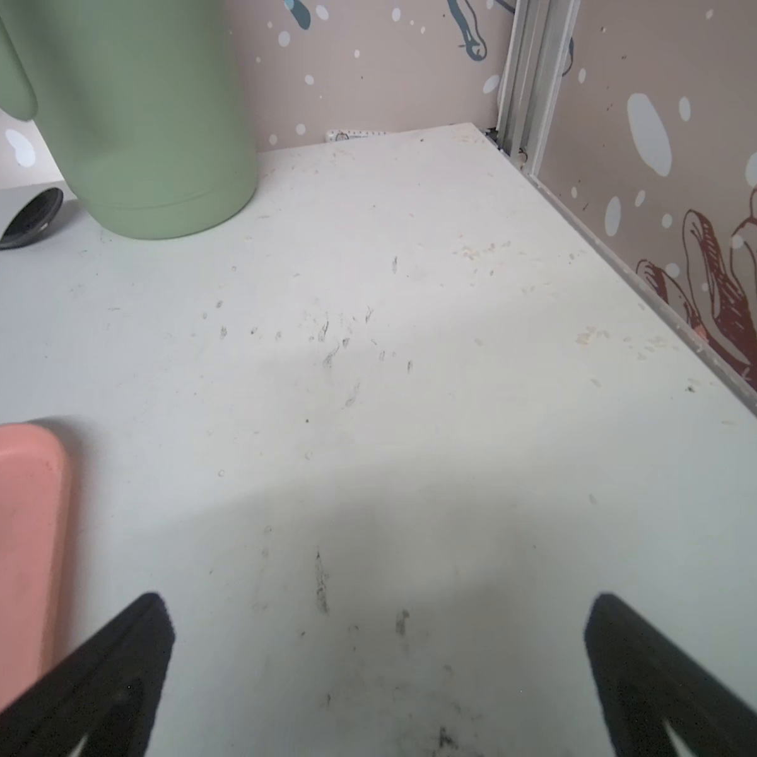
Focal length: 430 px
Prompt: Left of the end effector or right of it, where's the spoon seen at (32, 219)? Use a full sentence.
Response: To center on the spoon seen at (32, 219), the arm must translate left.

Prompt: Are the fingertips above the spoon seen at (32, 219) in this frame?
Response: No.

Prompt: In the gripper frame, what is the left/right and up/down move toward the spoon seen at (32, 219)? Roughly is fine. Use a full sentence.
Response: Aligning the claw with the spoon seen at (32, 219) in the gripper's own frame takes 0.26 m left and 0.04 m up.

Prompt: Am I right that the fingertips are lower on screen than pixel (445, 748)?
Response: No.

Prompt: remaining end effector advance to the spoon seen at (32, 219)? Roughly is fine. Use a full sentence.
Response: Ignoring sideways offset, the spoon seen at (32, 219) is ahead of the fingertips along the approach axis by 0.26 m.

